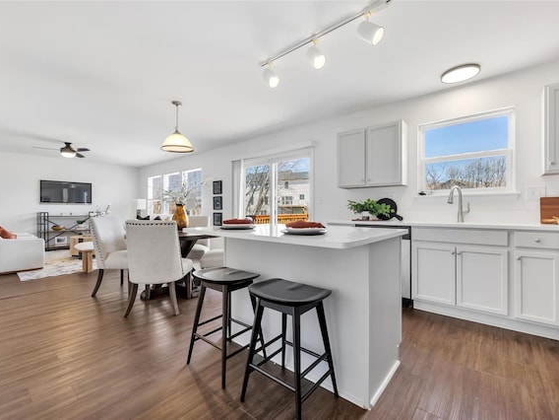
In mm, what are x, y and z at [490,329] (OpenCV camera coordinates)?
(1848, 1048, 2332)

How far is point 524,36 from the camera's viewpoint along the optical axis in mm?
2113

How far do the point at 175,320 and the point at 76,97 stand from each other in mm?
2940

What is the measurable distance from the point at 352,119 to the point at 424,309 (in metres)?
2.58

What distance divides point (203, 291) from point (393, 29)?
2.39m

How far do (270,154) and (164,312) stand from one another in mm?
3074

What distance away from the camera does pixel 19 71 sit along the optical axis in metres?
2.59

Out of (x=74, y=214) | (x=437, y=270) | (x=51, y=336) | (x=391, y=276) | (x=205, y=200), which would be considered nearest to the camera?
(x=391, y=276)

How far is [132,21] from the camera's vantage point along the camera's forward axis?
1904 mm

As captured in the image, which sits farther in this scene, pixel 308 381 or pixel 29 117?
pixel 29 117

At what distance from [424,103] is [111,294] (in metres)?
4.53

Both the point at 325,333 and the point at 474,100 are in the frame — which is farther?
the point at 474,100

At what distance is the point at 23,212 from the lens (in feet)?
21.4

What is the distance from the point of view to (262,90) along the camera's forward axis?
306 cm

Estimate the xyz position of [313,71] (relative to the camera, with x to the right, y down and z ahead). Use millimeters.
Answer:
(339, -1395, 2658)

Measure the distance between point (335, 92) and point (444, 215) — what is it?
75.5 inches

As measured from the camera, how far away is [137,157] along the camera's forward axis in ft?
22.1

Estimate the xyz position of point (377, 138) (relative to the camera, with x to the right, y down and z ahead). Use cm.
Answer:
(121, -89, 329)

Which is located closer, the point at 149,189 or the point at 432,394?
the point at 432,394

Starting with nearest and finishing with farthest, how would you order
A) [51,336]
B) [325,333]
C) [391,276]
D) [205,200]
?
[325,333] < [391,276] < [51,336] < [205,200]

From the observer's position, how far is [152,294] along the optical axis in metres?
3.29

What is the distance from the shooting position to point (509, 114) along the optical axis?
9.05 ft

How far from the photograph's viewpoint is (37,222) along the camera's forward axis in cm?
670
